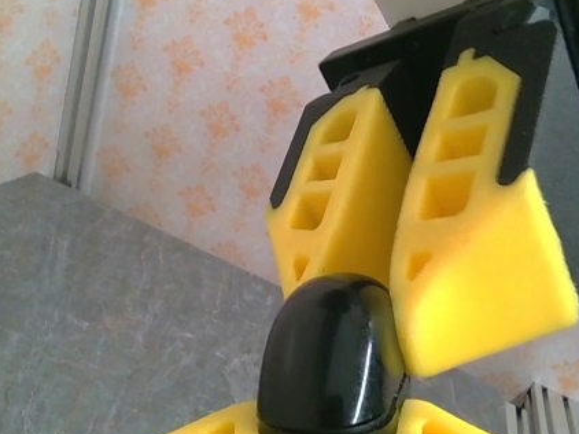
> Can you estimate how far the spot at pixel (144, 122) is from the spot at pixel (83, 412)? (in centimetres) No need to be exact. Answer in a sentence.
The actual distance between the spot at pixel (83, 412) and the spot at pixel (144, 122) is close to 44 centimeters.
> Need the farther of the spot at pixel (83, 412) and the spot at pixel (410, 232) from the camera. Answer in a sentence.
Checking the spot at pixel (83, 412) against the spot at pixel (410, 232), the farther from the camera turns out to be the spot at pixel (83, 412).
> Going by depth from the camera, is the spot at pixel (83, 114) the nearer one relative to the spot at pixel (390, 423)? Return a boolean.
false
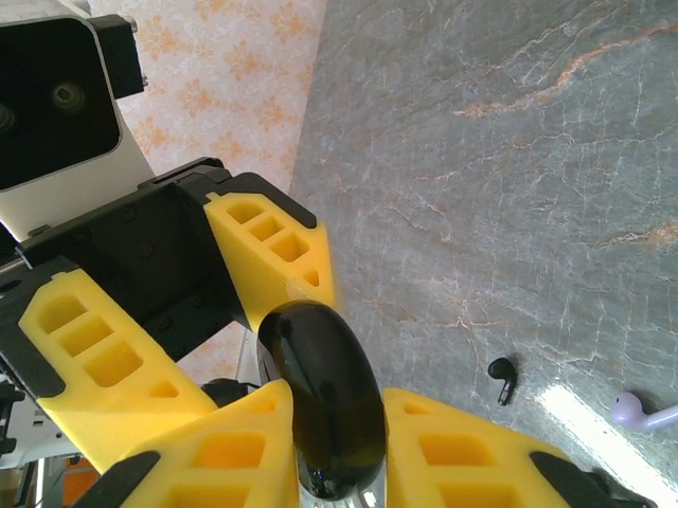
> Can you estimate how far the spot at pixel (29, 196) is from the spot at pixel (397, 225)? (in centimetres) No need to be exact. Answer in a sentence.
The actual distance between the spot at pixel (397, 225) and the spot at pixel (29, 196) is close to 31 centimeters.
> Need the farther of the spot at pixel (124, 77) and the spot at pixel (397, 225) from the camera. Answer in a sentence.
Checking the spot at pixel (124, 77) against the spot at pixel (397, 225), the farther from the camera turns out to be the spot at pixel (397, 225).
> Going by depth from the camera, is the spot at pixel (64, 250) the nearer one relative to the spot at pixel (409, 324)? Return a boolean.
true
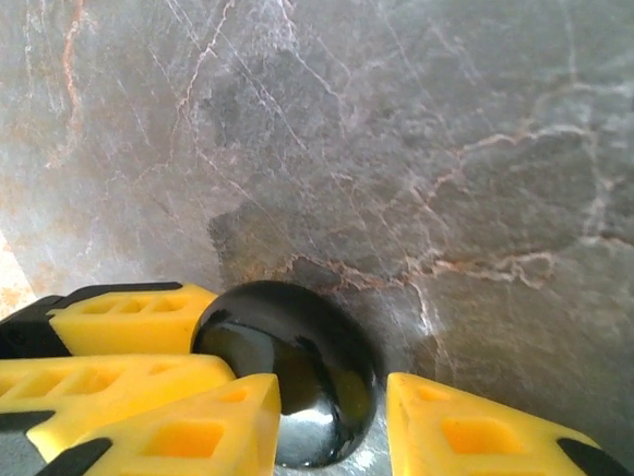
> Can you estimate how far the spot at pixel (114, 290) is from the spot at pixel (288, 259)? (in centimetres) No need to be exact. Answer in a sentence.
The actual distance between the spot at pixel (288, 259) and the spot at pixel (114, 290) is close to 7 centimeters.
> Need the farther of the spot at pixel (90, 179) and the spot at pixel (240, 258) from the camera. Answer in a sentence.
Checking the spot at pixel (90, 179) against the spot at pixel (240, 258), the farther from the camera turns out to be the spot at pixel (90, 179).
> Going by depth from the camera, is the spot at pixel (154, 247) the nearer one relative to the spot at pixel (308, 424)? Return a boolean.
false
